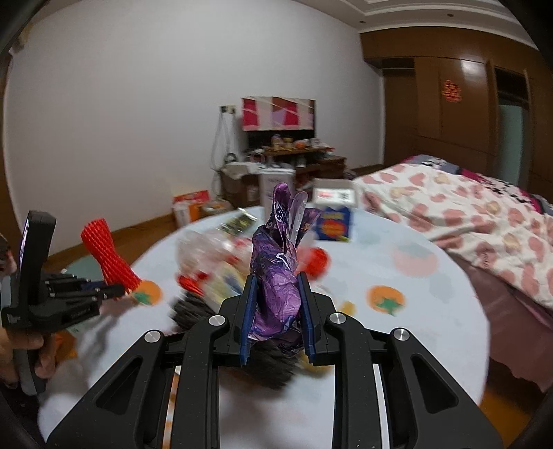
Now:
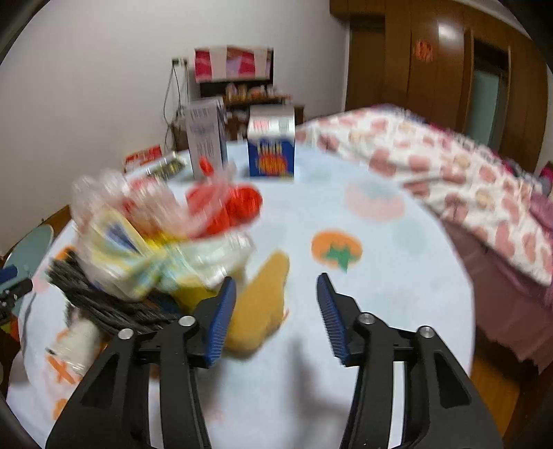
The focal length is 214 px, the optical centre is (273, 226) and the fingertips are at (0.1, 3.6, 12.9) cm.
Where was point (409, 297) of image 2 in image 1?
[439, 335]
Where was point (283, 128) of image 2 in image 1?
[344, 198]
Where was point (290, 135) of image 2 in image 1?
[349, 204]
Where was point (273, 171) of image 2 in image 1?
[335, 235]
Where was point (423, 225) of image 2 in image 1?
[452, 278]
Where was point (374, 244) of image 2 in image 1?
[414, 295]
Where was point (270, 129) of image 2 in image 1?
[333, 199]
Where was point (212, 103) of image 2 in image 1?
[285, 173]
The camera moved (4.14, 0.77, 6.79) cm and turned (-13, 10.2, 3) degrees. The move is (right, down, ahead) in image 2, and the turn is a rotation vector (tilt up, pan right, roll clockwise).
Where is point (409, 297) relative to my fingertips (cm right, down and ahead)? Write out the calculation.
In image 1: (439, 335)
Lens distortion: too large to triangulate
Depth: about 16.1 cm
Right of the camera: about 12.6 cm
Down from the camera: about 6.6 cm
From the fingertips = (right, down, depth) - fingertips = (12.6, 6.6, 16.1) - (0.1, 3.6, 12.9) = (12.5, 3.0, 3.2) cm
Between the fingers? no
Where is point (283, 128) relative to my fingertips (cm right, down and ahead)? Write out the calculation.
In image 1: (344, 198)
Lens distortion: too large to triangulate
Depth: about 29.5 cm
Right of the camera: about 1.6 cm
Down from the camera: about -14.7 cm
From the fingertips = (right, down, depth) - fingertips = (1.6, -14.7, 29.5) - (0.1, 3.6, 12.9) = (1.5, -18.3, 16.6) cm
Between the fingers? no
